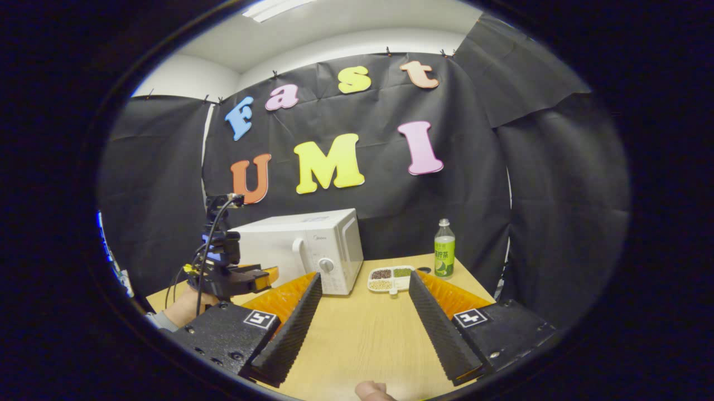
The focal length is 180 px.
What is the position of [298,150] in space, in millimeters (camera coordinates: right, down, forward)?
(-313, -317, 841)

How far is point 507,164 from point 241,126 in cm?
153.4

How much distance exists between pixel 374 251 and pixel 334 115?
0.80 meters

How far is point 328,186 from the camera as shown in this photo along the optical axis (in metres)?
0.82

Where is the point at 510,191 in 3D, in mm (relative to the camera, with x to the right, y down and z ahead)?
(754, -70, 644)

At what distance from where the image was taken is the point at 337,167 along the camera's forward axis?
32.15 inches

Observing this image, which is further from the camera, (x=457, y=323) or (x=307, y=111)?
(x=307, y=111)

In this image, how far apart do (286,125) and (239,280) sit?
0.93 metres

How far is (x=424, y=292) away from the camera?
10.8 cm

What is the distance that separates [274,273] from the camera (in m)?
0.31

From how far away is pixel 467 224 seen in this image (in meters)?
0.73

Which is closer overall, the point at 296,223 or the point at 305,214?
the point at 296,223

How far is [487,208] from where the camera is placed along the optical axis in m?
0.70

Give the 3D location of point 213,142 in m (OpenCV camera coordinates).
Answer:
(-1.038, -0.504, 0.878)

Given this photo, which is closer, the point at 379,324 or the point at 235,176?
the point at 379,324

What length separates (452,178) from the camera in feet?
2.40

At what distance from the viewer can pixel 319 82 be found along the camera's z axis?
78.4 centimetres

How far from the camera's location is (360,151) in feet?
2.62

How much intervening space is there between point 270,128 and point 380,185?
725 mm

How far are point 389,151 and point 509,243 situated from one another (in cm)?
84.0

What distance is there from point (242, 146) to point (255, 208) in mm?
448

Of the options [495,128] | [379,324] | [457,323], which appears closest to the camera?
[457,323]

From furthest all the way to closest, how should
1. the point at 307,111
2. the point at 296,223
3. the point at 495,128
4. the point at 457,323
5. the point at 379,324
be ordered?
the point at 307,111
the point at 495,128
the point at 296,223
the point at 379,324
the point at 457,323
